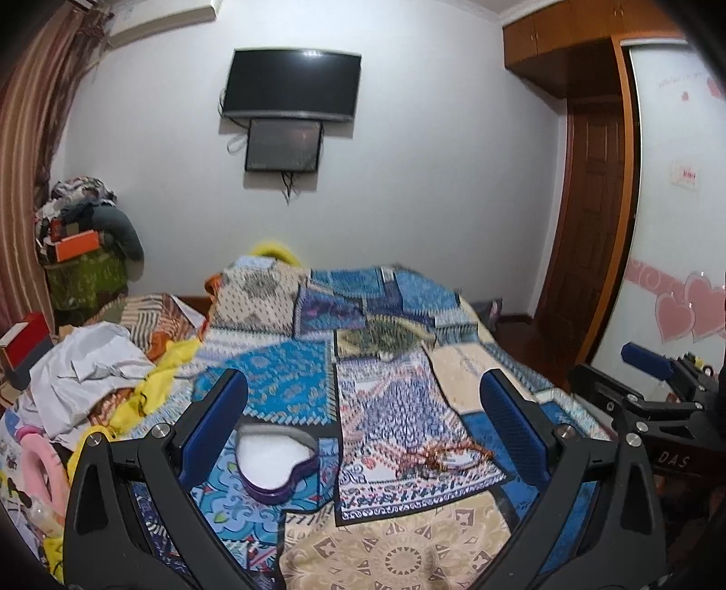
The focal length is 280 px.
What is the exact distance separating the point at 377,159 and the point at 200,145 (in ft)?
3.415

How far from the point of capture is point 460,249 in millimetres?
1819

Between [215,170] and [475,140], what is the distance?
5.335ft

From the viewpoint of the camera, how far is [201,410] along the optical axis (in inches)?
3.07

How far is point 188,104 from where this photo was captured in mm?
1099

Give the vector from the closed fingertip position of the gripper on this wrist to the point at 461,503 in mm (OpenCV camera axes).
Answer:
(90, 160, 60)

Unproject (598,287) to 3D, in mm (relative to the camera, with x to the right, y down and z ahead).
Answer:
(1604, -32, 1408)

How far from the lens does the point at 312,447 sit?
0.289 meters

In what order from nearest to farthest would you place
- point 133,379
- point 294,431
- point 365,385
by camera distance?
point 294,431 < point 365,385 < point 133,379

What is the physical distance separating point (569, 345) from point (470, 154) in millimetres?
1553

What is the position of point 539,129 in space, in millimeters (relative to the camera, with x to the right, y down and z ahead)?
(1383, -1292, 1600)

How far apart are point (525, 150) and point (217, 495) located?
2.365 metres

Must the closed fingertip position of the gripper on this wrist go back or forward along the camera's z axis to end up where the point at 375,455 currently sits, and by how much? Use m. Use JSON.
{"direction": "forward", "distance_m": 0.140}

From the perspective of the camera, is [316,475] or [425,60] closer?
[316,475]

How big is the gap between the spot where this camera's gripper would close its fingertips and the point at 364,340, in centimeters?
48.5

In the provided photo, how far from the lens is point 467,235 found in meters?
1.791

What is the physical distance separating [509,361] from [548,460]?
1.693 ft

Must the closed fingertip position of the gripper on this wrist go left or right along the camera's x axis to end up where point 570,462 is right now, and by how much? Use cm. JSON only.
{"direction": "right", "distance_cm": 5.6}

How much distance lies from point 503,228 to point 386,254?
36.31 inches

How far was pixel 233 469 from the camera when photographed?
25.7 cm

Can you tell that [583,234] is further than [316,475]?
Yes

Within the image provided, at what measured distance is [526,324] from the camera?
85.24 inches

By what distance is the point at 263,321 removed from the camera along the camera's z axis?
673 millimetres

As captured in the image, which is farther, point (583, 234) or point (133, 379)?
point (583, 234)

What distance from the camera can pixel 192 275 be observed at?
4.841 ft

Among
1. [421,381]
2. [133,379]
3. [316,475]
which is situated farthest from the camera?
[133,379]

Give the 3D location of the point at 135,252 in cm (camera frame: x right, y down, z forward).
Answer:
(-138.4, -24.5, 125.4)
